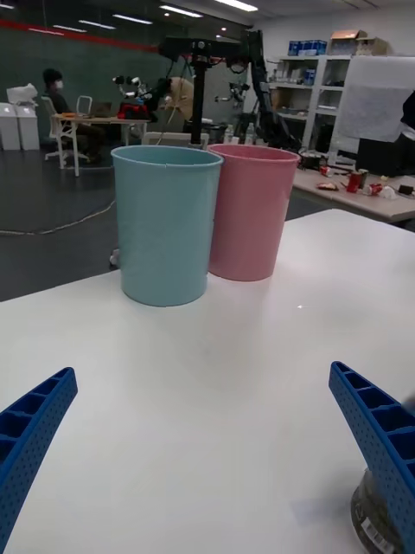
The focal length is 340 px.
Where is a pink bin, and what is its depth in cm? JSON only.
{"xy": [252, 212], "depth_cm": 57.2}
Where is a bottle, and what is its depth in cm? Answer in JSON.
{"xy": [370, 519], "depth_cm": 25.9}
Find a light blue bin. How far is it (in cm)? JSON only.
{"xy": [166, 226], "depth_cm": 47.6}
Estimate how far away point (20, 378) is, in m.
0.39
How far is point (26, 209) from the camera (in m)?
3.52
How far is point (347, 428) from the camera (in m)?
0.37
